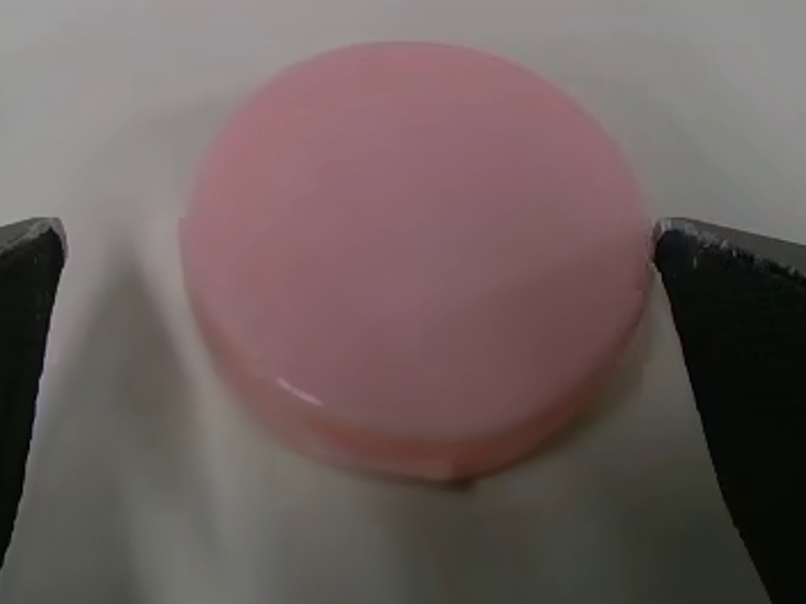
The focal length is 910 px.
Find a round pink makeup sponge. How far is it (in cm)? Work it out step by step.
Location: (417, 227)
Edge pixels: (253, 96), (572, 415)
Span in pixels = √((572 − 253)² + (415 − 96)²) = 451 px
True span ≈ 4.9 cm
Depth = focal length × true span ÷ span in pixels = 910 × 4.9 ÷ 451 = 9.9 cm
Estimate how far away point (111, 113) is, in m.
0.13
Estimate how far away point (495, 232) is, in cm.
9.6
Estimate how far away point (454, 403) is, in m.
0.09
